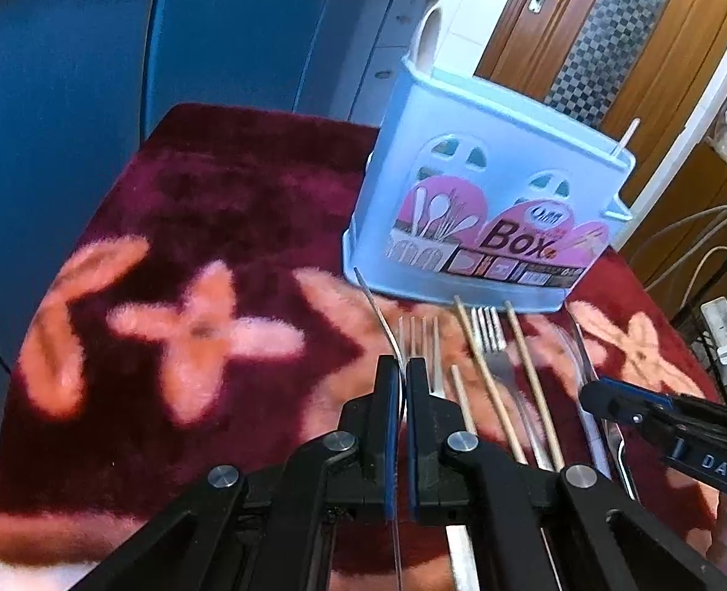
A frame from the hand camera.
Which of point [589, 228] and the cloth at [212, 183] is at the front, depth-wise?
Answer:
Point [589, 228]
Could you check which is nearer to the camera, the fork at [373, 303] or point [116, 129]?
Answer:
The fork at [373, 303]
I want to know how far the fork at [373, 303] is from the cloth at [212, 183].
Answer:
169 millimeters
